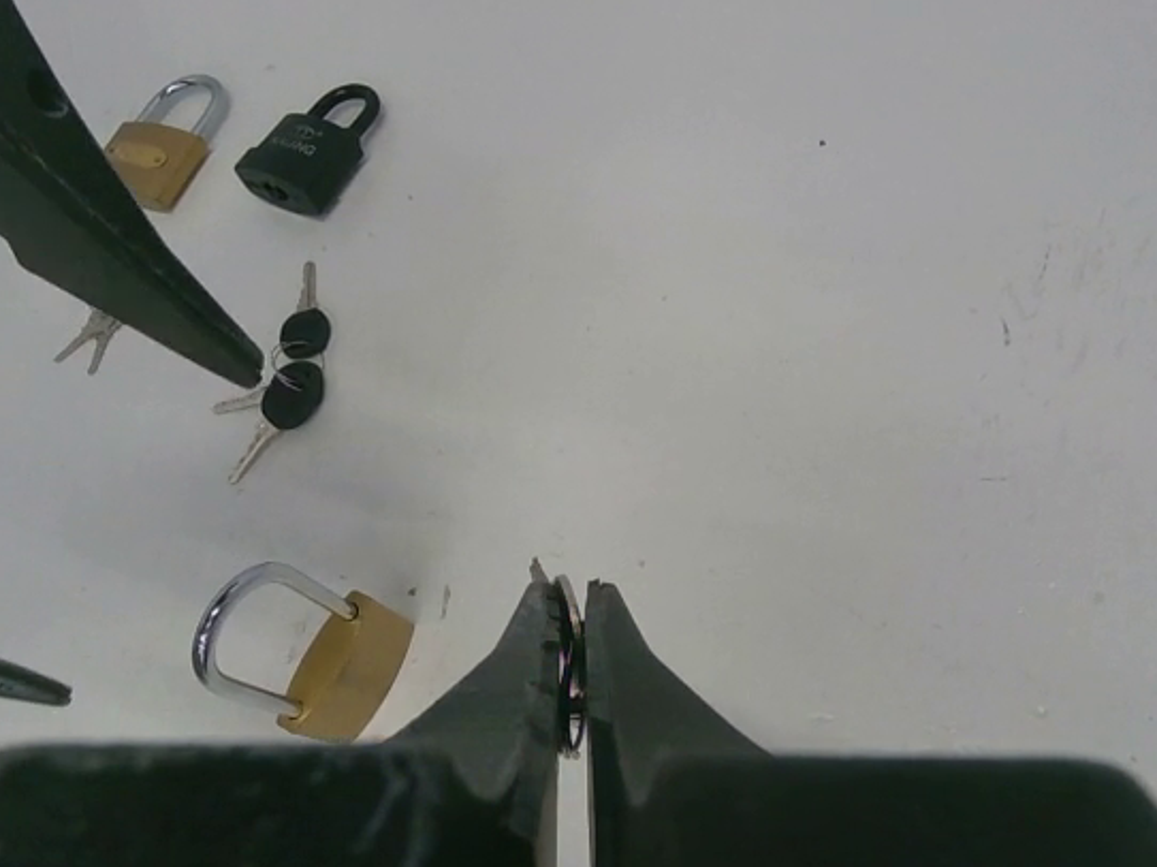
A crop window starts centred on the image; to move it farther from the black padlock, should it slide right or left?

right

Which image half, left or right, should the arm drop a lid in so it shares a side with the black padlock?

left

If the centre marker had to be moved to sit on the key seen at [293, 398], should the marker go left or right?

left

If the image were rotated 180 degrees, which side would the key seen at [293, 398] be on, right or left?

right

